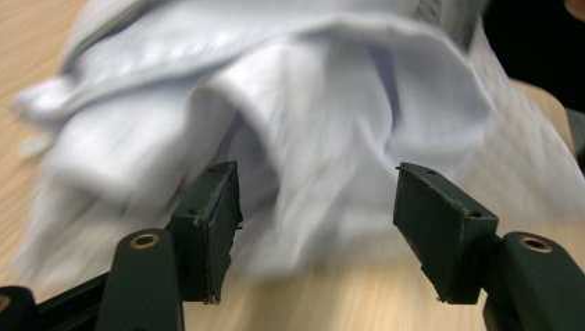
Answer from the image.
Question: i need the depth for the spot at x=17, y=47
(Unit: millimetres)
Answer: 242mm

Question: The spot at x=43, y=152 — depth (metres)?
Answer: 0.186m

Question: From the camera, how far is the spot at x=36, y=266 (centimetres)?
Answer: 13.5cm

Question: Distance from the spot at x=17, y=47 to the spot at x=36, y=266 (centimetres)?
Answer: 20.6cm

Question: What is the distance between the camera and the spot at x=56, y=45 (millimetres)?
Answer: 249mm

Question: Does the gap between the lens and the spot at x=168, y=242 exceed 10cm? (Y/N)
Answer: N

